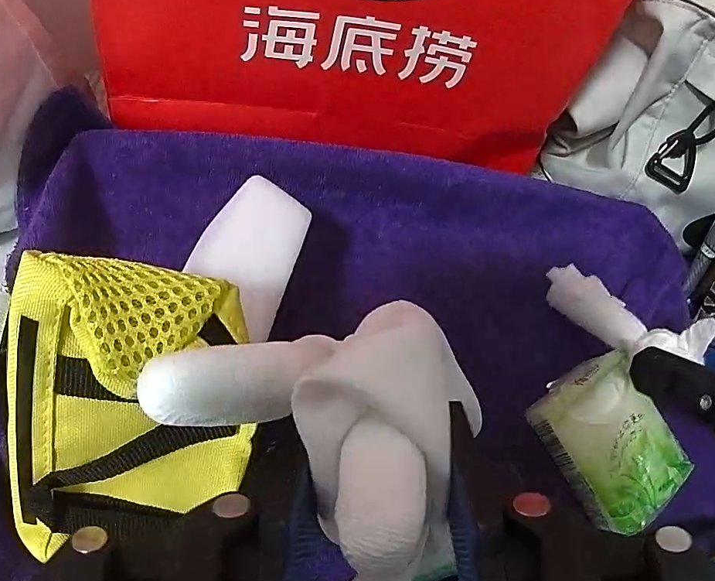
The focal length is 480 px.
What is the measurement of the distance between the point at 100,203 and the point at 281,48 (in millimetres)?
106

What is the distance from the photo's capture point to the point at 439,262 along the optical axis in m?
0.234

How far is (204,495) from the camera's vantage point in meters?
0.122

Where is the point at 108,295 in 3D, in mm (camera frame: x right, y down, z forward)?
(-56, 1, 97)

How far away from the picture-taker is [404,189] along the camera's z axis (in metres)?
0.227

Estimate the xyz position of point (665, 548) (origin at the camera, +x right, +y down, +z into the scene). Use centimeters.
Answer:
(4.8, 4.1, 5.5)

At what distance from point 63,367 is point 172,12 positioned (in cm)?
13.8

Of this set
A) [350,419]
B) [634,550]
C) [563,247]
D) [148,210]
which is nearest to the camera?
[634,550]

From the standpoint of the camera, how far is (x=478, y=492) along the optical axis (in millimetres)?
78

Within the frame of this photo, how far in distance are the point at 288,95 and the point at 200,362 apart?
147 millimetres

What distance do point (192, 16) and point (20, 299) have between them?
0.129m

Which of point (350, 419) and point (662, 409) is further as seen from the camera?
point (662, 409)

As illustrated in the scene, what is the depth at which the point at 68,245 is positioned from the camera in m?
0.171

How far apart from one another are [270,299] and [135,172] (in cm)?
10.2

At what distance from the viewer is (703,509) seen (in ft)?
0.536

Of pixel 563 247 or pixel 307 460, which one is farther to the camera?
pixel 563 247

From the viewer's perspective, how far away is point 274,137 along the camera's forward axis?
0.213 meters

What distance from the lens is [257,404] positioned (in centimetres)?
9.2

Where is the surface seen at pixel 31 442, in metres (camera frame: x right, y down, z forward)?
(-0.089, 0.040, 0.101)

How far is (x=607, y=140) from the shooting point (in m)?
0.251

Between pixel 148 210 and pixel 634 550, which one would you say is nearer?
pixel 634 550

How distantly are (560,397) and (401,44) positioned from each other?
16.2 cm

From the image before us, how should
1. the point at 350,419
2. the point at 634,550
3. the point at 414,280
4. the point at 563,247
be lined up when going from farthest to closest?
the point at 563,247
the point at 414,280
the point at 350,419
the point at 634,550
